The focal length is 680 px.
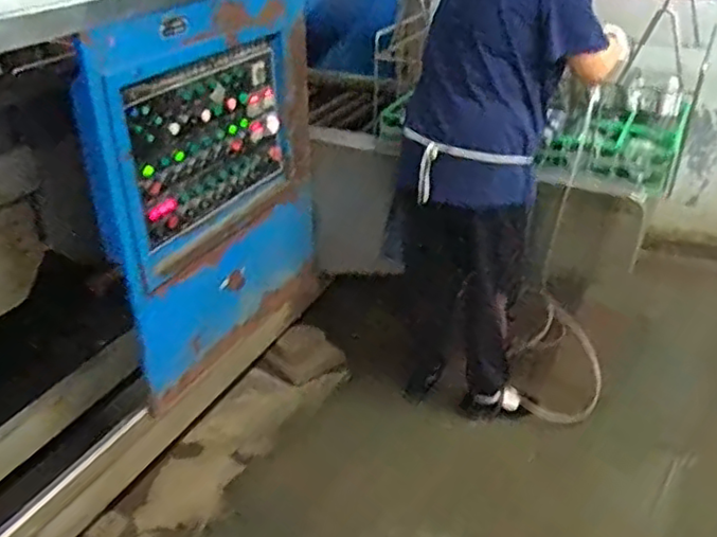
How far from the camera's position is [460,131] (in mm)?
1631

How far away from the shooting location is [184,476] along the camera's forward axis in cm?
186.2

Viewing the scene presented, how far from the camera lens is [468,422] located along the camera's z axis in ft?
6.576

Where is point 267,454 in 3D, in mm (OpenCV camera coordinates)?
(-267, 544, 1954)

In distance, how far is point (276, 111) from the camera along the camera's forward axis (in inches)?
69.55

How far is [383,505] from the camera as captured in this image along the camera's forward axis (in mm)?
1782

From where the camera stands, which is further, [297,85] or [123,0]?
[297,85]

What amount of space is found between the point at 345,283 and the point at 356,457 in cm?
58.1

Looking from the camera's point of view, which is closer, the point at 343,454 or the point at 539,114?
the point at 539,114

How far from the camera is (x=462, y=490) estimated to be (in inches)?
72.45

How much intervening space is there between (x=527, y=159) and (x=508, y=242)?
22.3 cm

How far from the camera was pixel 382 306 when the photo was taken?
211.0 cm

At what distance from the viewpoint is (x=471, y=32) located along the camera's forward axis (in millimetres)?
1538

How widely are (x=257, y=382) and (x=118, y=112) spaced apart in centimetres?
110.5

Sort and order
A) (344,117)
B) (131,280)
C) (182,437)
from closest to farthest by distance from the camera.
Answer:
(131,280)
(182,437)
(344,117)

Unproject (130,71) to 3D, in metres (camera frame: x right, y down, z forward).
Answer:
(-0.439, -0.378, 1.299)

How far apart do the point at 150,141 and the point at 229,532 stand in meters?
1.001

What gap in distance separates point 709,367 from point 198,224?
6.767ft

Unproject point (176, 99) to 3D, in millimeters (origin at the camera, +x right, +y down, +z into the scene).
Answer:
(-387, -358, 1433)

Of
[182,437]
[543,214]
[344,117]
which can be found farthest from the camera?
[344,117]

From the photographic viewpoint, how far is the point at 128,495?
1.849 metres

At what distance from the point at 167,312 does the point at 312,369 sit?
0.743 metres

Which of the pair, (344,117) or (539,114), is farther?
(344,117)
